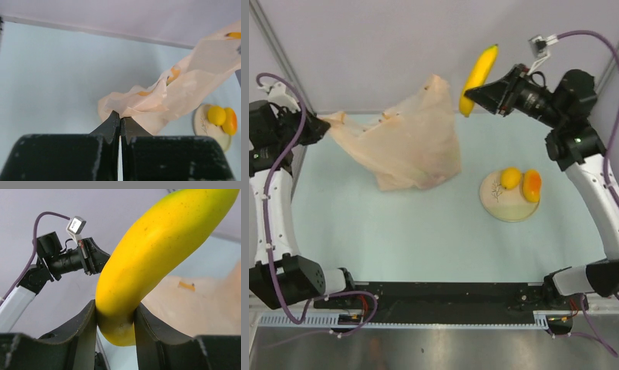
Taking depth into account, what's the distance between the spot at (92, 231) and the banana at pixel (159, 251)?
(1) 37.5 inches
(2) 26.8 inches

2

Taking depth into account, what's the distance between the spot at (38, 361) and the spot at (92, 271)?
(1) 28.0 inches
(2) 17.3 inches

2

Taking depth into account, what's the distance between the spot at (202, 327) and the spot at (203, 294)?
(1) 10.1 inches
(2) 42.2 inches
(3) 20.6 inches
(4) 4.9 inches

4

